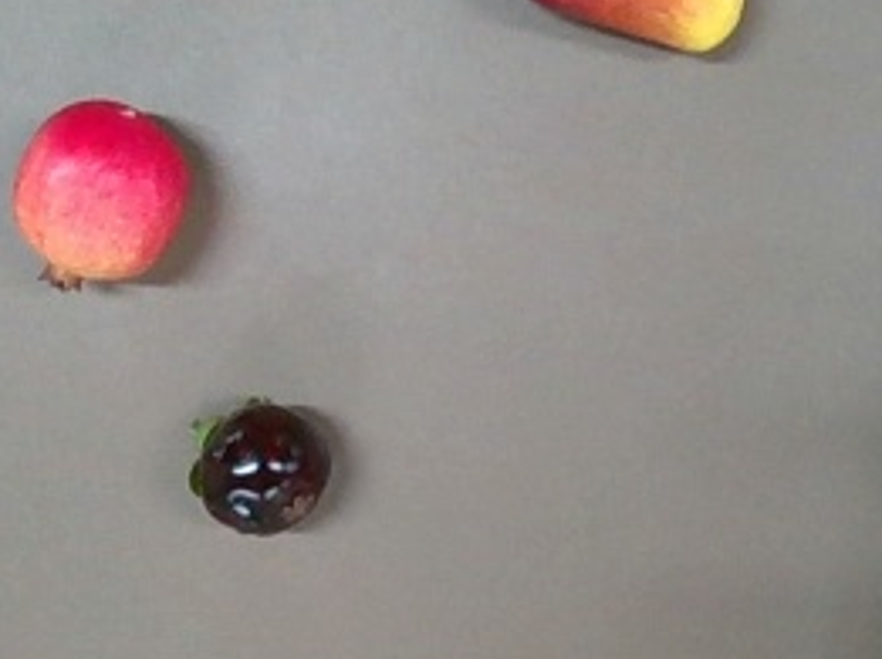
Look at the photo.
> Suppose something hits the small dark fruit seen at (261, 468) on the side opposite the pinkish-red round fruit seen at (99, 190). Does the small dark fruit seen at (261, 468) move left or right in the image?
Left
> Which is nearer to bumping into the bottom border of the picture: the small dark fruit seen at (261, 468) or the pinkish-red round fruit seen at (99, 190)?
The small dark fruit
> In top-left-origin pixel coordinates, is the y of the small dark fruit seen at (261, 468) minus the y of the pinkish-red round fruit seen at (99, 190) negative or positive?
Positive
